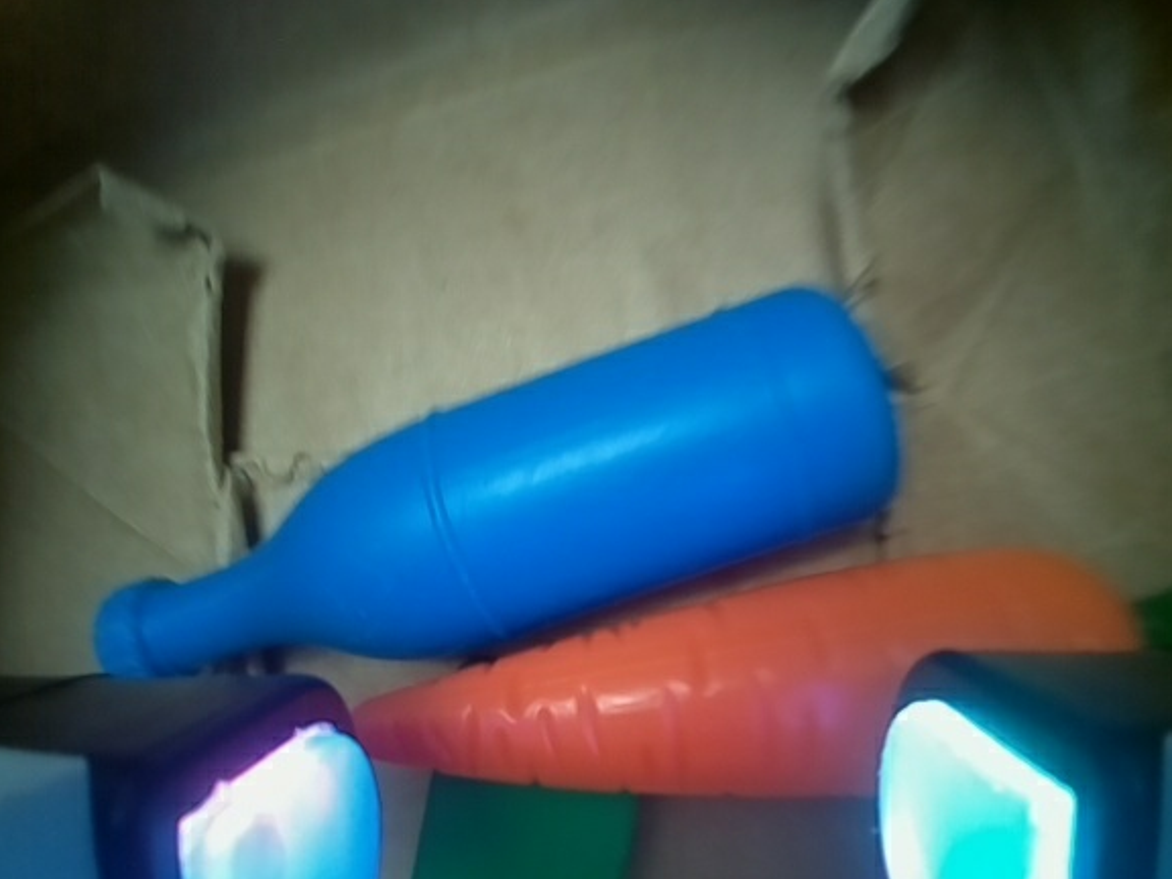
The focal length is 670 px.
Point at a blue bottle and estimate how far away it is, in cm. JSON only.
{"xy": [733, 436], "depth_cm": 8.1}
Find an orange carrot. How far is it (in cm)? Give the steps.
Location: (759, 690)
Opposite edges: (729, 597), (773, 794)
Span in pixels = sqrt((773 - 729)^2 + (794 - 597)^2) = 202 px
Actual span ≈ 2.4 cm
Distance = focal length * actual span / span in pixels = 670 * 2.4 / 202 = 8.0 cm
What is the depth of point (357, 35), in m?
0.12
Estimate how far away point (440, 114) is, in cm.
11.9
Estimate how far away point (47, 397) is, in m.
0.12
